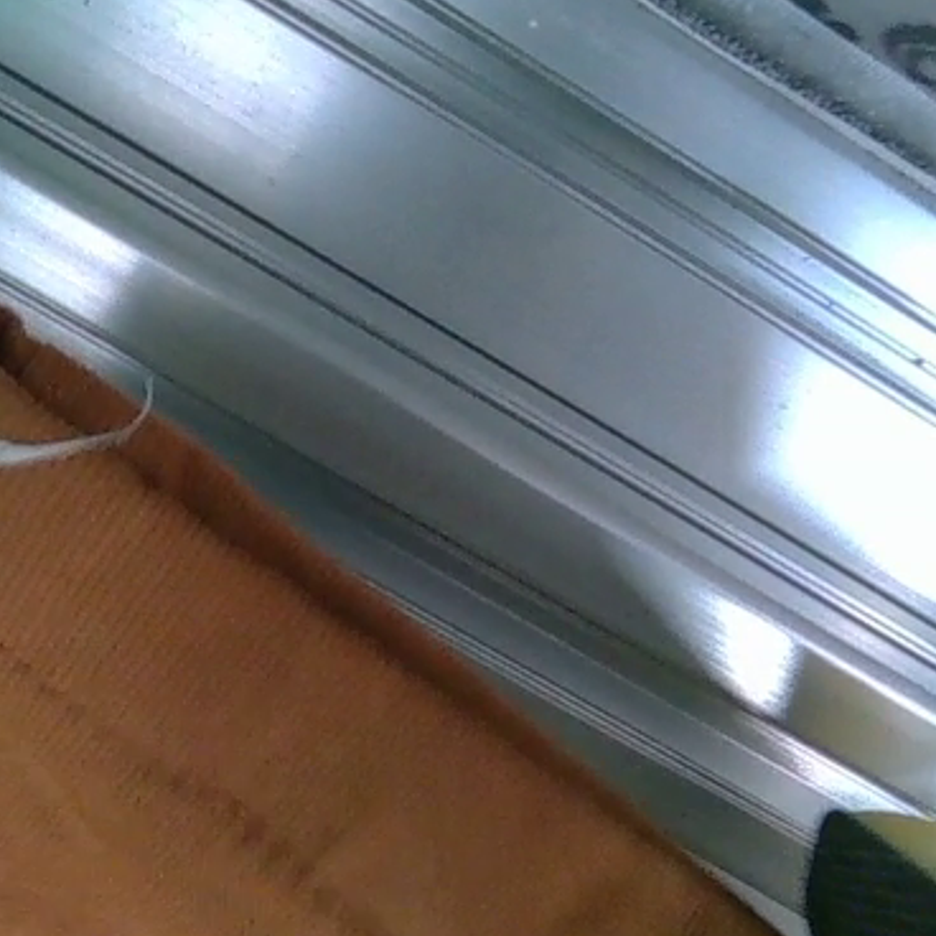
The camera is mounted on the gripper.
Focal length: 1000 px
my fingertips and the brown hem at 232,738, less than 0.8 centimeters apart? True or false? False.
